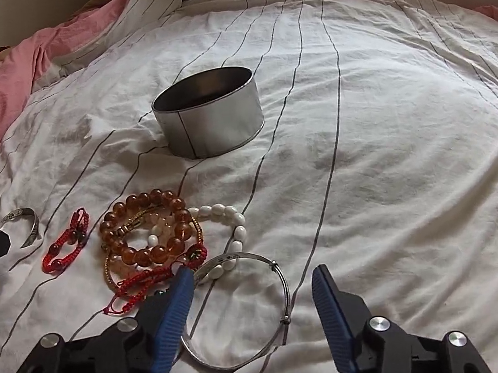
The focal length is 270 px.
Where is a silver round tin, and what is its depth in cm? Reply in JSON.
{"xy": [207, 114], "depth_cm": 20.7}
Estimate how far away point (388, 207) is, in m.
0.17
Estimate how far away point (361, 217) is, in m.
0.17
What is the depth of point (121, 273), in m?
0.16
